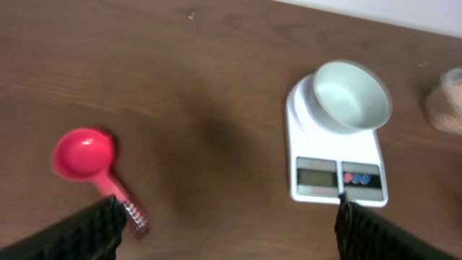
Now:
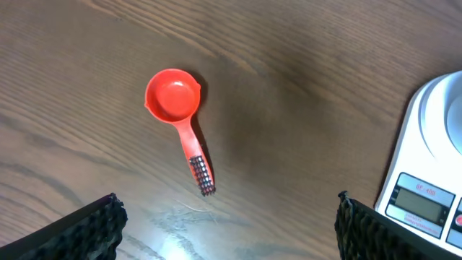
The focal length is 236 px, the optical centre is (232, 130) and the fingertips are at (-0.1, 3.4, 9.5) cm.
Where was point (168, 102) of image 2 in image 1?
[80, 161]
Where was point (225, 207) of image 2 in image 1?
[162, 243]
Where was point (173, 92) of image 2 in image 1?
[83, 151]
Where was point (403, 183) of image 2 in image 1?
[301, 166]
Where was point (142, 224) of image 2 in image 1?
out of view
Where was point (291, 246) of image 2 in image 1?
[234, 255]
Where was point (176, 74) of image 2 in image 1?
[83, 134]
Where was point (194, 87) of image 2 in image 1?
[104, 141]
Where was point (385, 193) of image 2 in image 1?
[292, 178]
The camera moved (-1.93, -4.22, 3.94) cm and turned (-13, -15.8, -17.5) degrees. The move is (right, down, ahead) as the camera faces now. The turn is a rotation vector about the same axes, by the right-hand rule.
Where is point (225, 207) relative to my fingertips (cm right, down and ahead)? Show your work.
Match in image 1: (162, 243)
Lens distortion: small
Without the rotation = (162, 243) rotated by (13, 15.8, 17.5) degrees = (211, 166)
Parallax in y = 166 − 207 = -41 px
Pixels from centre = 166 − 130 = 36 px
Depth = (focal length × move down − pixels from centre × move ahead) ÷ parallax = (236 × (-4.22) − 36 × 3.94) ÷ (-41) = (-995.92 − 141.84) ÷ (-41) = -1137.76 ÷ (-41) = 27.8 cm
Right of the camera = (x − centre x) × depth ÷ focal length = (225 − 232) × 27.8 ÷ 236 = -0.8 cm
Down from the camera = (y − centre y) × depth ÷ focal length = (207 − 130) × 27.8 ÷ 236 = 9.1 cm
Offset = (right, down, depth) − fingertips = (-0.8, 9.1, 27.8) − (-0.1, 3.4, 9.5) = (-0.7, 5.7, 18.3) cm
If I closed now, would that point be between the fingertips? no
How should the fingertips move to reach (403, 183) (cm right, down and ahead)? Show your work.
Match in image 1: (301, 166)
Lens distortion: small
Without the rotation = (301, 166) rotated by (13, 15.8, 17.5) degrees = (369, 145)
Parallax in y = 145 − 183 = -38 px
Pixels from centre = 145 − 130 = 15 px
Depth = (focal length × move down − pixels from centre × move ahead) ÷ parallax = (236 × (-4.22) − 15 × 3.94) ÷ (-38) = (-995.92 − 59.1) ÷ (-38) = -1055.02 ÷ (-38) = 27.8 cm
Right of the camera ≈ 20.4 cm
Down from the camera ≈ 6.4 cm
Offset = (right, down, depth) − fingertips = (20.4, 6.4, 27.8) − (-0.1, 3.4, 9.5) = (20.5, 3.0, 18.3) cm
If I closed now, would that point be between the fingertips? no
